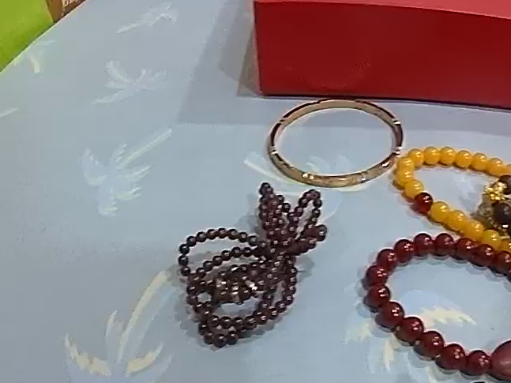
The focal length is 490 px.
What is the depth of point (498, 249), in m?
0.16
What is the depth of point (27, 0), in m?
0.30
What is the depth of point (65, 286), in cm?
16.1
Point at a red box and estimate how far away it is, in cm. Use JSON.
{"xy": [362, 7], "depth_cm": 18.7}
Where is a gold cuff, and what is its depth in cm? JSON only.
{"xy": [323, 103], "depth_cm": 22.0}
